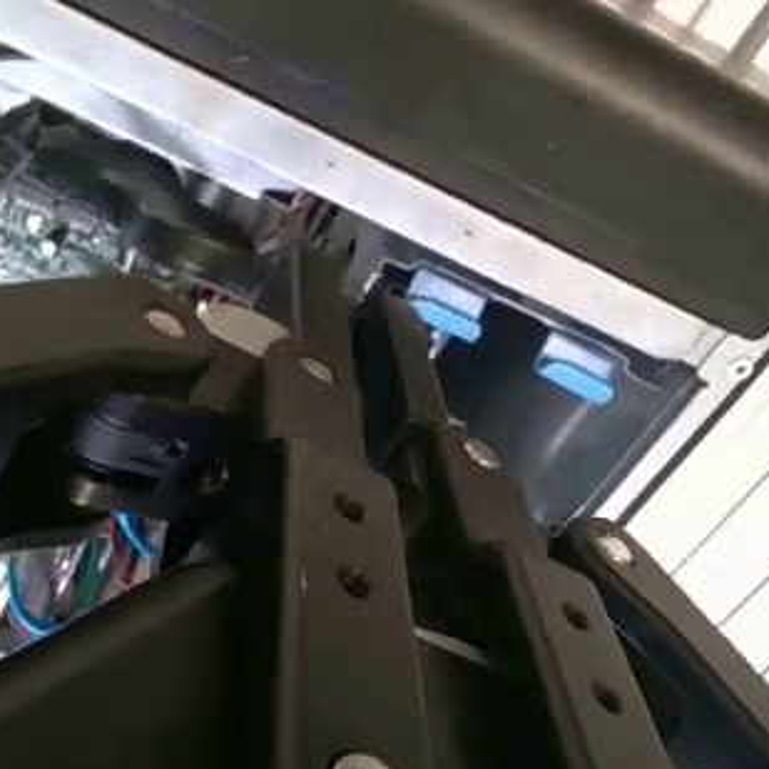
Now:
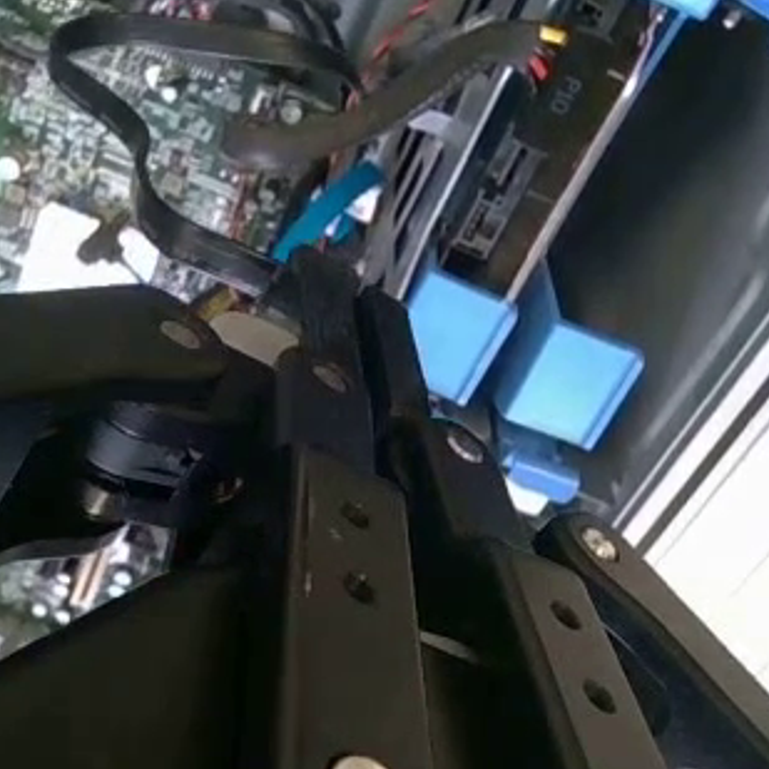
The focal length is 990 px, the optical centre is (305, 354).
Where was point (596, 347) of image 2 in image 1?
hidden
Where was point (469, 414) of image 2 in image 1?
hidden
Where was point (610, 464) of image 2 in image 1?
hidden
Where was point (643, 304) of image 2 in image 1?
hidden
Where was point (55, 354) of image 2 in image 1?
on the gripper
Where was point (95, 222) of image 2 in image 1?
out of view
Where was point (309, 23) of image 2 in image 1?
[180, 190]
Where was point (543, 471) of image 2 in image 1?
hidden
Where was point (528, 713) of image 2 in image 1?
on the gripper
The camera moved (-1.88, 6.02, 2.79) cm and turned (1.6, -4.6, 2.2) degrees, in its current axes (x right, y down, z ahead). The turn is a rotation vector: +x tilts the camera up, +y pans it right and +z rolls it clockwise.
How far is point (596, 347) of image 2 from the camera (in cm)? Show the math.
Same point in image 1: hidden, so can't triangulate
Estimated depth ≈ 20.9 cm
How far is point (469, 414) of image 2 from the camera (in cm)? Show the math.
Same point in image 1: hidden, so can't triangulate
Estimated depth ≈ 22.9 cm
